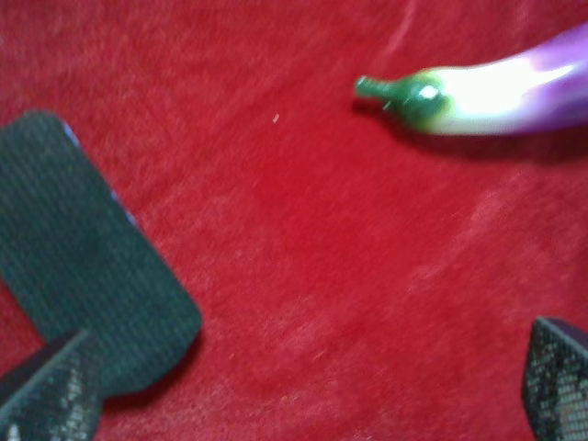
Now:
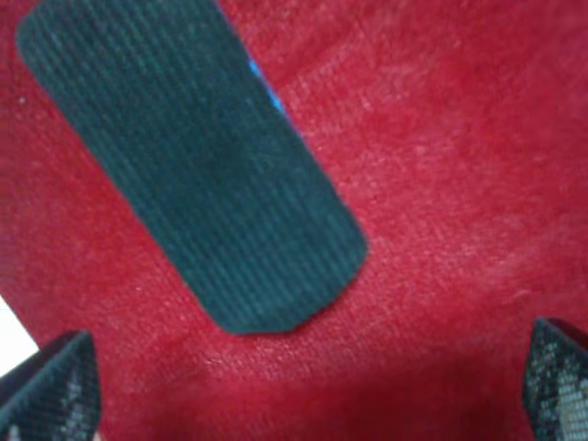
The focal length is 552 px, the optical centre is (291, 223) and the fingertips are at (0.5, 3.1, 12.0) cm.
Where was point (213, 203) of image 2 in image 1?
[82, 286]
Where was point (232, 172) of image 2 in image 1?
[97, 262]
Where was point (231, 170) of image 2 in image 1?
[96, 261]
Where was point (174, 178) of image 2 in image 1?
[52, 269]
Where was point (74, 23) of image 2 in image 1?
out of view
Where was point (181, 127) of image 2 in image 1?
[59, 232]
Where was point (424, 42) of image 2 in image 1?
[234, 183]
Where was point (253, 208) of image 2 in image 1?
[113, 287]
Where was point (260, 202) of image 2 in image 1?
[118, 283]
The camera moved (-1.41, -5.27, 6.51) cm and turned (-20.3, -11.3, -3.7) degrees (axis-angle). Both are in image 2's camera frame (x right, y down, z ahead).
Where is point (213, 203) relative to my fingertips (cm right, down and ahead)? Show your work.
Match in image 1: (82, 286)
Lens distortion: small
Corrected for the turn = (82, 286) rotated by (20.3, 11.3, 3.7) degrees = (199, 79)
Parallax in y = 79 - 203 = -124 px
Pixels from centre = 79 - 223 = -144 px
Depth = (focal length * move down - pixels from centre * move ahead) / parallax = (552 * (-5.27) - (-144) * 6.51) / (-124) = (-2909.04 - (-937.44)) / (-124) = -1971.6 / (-124) = 15.9 cm
Right of the camera = (x - centre x) * depth / focal length = (213 - 291) * 15.9 / 552 = -2.2 cm
Down from the camera = (y - centre y) * depth / focal length = (203 - 223) * 15.9 / 552 = -0.6 cm
From the fingertips = (right, down, depth) - fingertips = (-2.2, -0.6, 15.9) - (0.5, 3.1, 12.0) = (-2.7, -3.7, 3.9) cm
Is that point where the fingertips would close? no
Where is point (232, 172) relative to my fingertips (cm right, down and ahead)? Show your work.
Match in image 1: (97, 262)
Lens distortion: small
Corrected for the turn = (97, 262) rotated by (20.3, 11.3, 3.7) degrees = (213, 55)
Parallax in y = 55 - 172 = -117 px
Pixels from centre = 55 - 223 = -168 px
Depth = (focal length * move down - pixels from centre * move ahead) / parallax = (552 * (-5.27) - (-168) * 6.51) / (-117) = (-2909.04 - (-1093.68)) / (-117) = -1815.36 / (-117) = 15.5 cm
Right of the camera = (x - centre x) * depth / focal length = (232 - 291) * 15.5 / 552 = -1.7 cm
Down from the camera = (y - centre y) * depth / focal length = (172 - 223) * 15.5 / 552 = -1.4 cm
From the fingertips = (right, down, depth) - fingertips = (-1.7, -1.4, 15.5) - (0.5, 3.1, 12.0) = (-2.2, -4.5, 3.5) cm
Is that point where the fingertips would close? no
